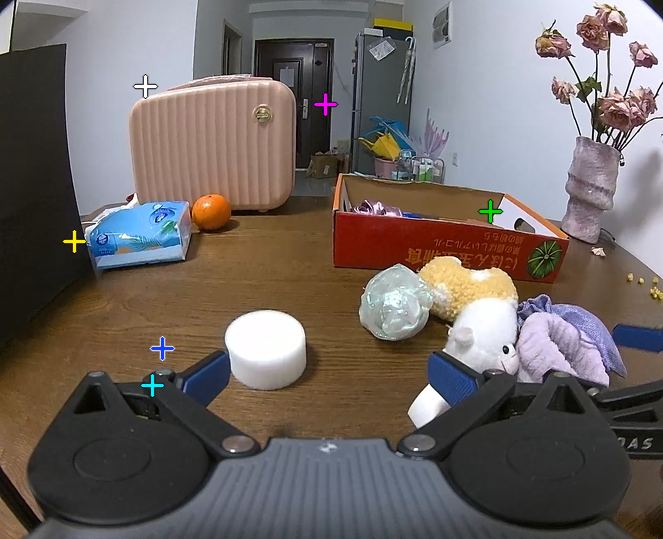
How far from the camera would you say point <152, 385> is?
8.1 cm
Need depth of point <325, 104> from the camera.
422.6 cm
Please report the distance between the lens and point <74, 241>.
31.5 cm
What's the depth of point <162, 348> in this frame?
24.1 cm
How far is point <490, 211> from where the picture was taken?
54.8 cm
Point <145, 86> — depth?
204.2 cm
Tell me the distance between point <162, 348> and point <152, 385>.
18.8 cm
